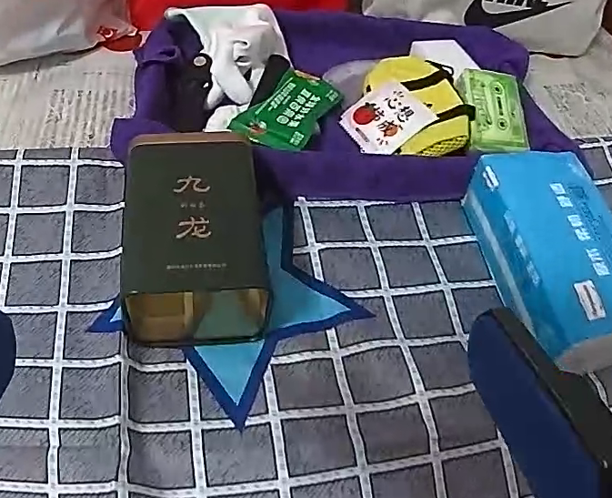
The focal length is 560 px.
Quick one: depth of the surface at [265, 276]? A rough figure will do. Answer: 0.29 meters
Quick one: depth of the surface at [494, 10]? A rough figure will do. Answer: 0.53 meters
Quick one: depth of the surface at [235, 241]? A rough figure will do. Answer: 0.30 meters
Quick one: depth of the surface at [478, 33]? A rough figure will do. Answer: 0.53 meters
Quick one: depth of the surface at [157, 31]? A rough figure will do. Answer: 0.46 meters
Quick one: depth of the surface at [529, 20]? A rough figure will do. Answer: 0.54 meters
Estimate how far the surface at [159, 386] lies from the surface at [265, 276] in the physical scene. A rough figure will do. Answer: 0.09 meters
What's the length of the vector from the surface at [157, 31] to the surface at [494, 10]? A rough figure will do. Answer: 0.35 meters
